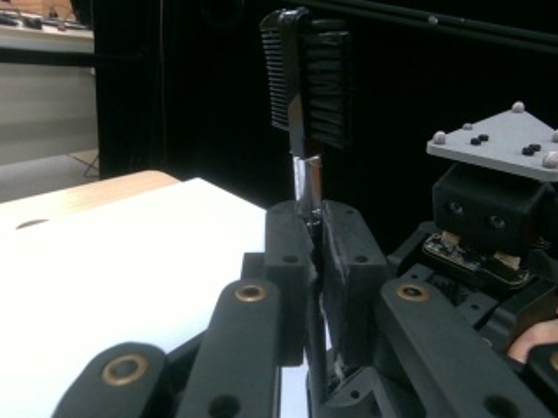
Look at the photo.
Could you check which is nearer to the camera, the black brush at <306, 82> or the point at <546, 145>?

black brush at <306, 82>

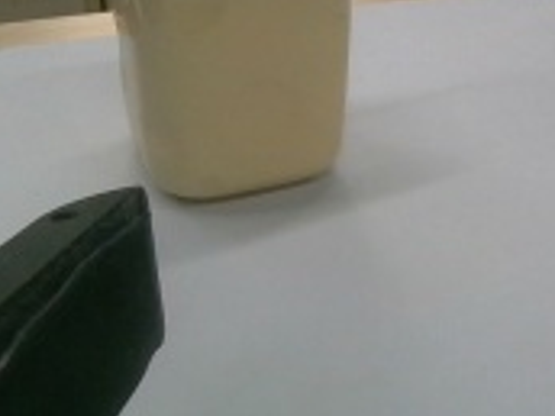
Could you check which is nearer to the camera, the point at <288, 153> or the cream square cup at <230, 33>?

cream square cup at <230, 33>

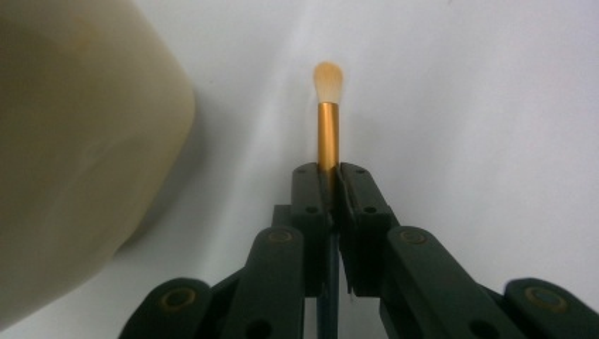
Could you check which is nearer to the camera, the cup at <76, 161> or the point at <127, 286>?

cup at <76, 161>

